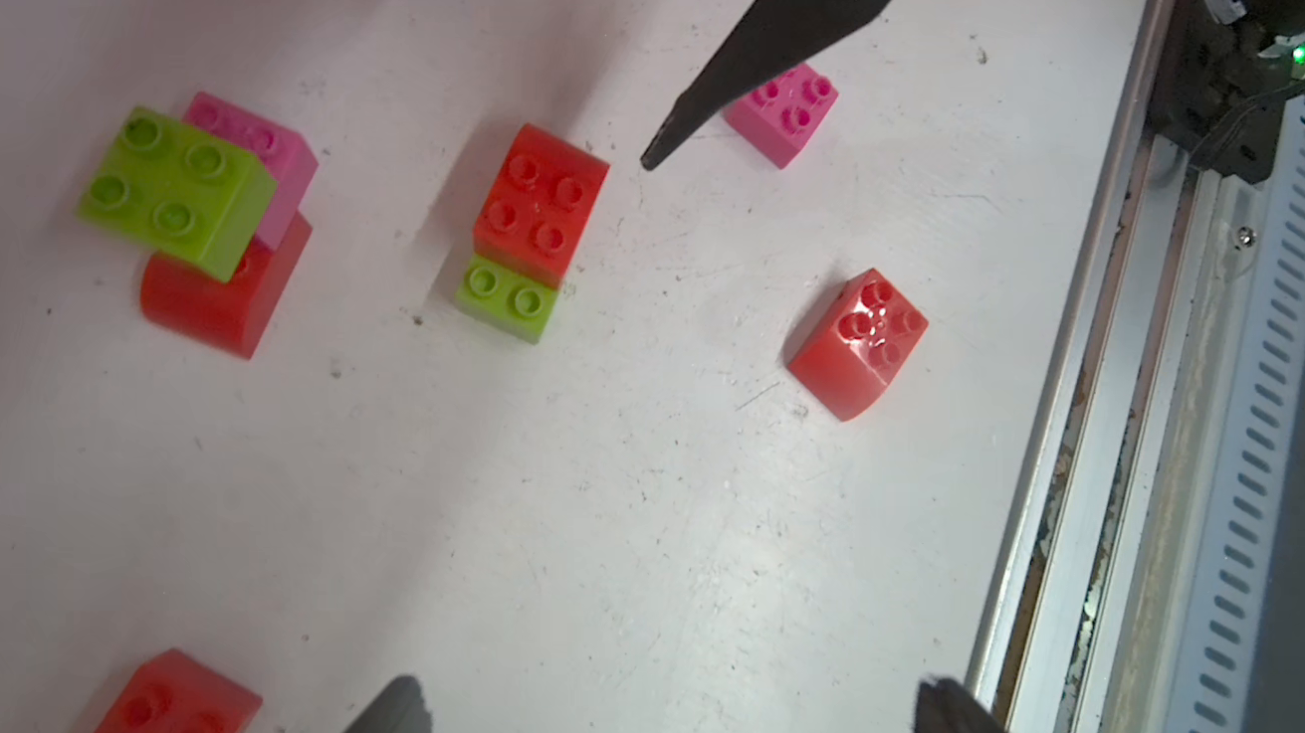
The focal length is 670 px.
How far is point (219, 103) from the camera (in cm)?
19.3
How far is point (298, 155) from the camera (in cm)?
20.3
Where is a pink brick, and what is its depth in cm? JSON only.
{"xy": [288, 159], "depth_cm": 19.9}
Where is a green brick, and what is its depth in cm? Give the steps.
Pixel: (181, 192)
Edges: (154, 247), (206, 134)
Apparent span = sqrt((206 - 154)^2 + (247 - 134)^2) = 124 px
Physical span ≈ 3.0 cm
Distance = focal length * physical span / apparent span = 670 * 3.0 / 124 = 16.2 cm
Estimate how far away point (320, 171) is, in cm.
23.6
